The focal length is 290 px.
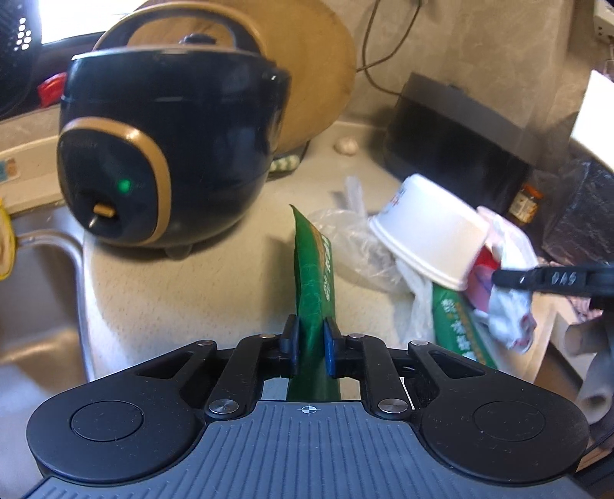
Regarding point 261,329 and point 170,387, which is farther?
point 261,329

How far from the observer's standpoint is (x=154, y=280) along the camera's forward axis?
230 mm

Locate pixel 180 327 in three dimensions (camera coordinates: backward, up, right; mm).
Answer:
(-202, -58, -99)

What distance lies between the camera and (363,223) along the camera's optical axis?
32.9 cm

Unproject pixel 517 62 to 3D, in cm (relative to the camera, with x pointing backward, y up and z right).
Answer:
(-49.1, 52.6, 58.0)

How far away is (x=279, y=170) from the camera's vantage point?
0.430 m

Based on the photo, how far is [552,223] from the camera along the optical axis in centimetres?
47.2

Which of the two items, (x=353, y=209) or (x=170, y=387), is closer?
(x=170, y=387)

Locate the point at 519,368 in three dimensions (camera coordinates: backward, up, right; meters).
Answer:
(-0.240, -0.133, 0.243)

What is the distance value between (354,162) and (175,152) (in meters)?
0.495

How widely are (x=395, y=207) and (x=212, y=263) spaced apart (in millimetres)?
200

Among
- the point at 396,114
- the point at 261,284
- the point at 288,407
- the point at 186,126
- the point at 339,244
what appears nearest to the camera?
the point at 288,407

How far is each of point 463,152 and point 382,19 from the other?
0.379 meters

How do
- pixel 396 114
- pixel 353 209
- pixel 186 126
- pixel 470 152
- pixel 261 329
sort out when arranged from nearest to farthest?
pixel 186 126 < pixel 261 329 < pixel 353 209 < pixel 470 152 < pixel 396 114

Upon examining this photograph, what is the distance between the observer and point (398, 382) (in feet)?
0.227

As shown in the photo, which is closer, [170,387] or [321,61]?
[170,387]

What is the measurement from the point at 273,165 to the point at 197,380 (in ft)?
1.275

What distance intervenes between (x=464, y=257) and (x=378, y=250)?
95mm

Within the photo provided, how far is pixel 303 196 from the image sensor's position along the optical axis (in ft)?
1.361

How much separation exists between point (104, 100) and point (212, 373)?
176 millimetres

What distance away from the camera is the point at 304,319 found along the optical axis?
139 millimetres

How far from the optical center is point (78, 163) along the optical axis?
0.488 ft

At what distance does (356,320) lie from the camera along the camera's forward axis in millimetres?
253
